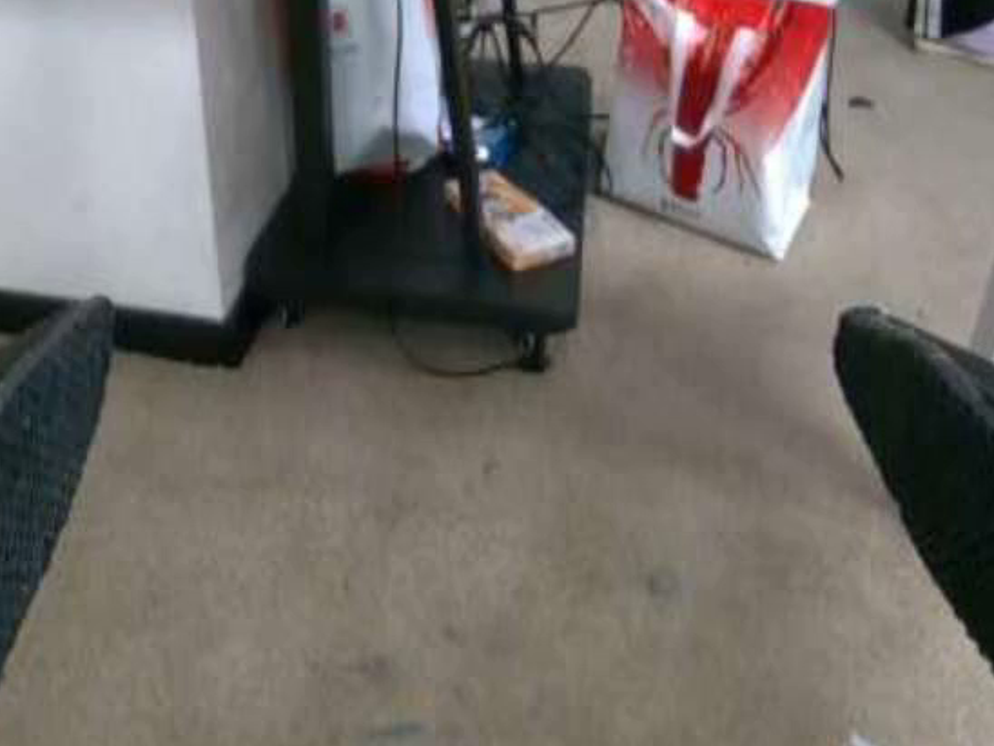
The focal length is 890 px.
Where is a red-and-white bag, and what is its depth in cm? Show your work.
Pixel: (728, 28)
Edges: (619, 74), (821, 112)
Apparent size = √((821 − 619)² + (112 − 74)²) = 206 px
True size ≈ 28.0 cm
Distance = focal length × true size ÷ apparent size = 890 × 28.0 ÷ 206 = 121.0 cm
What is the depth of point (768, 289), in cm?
122.0
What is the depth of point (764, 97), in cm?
119.4
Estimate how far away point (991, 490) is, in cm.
9.1
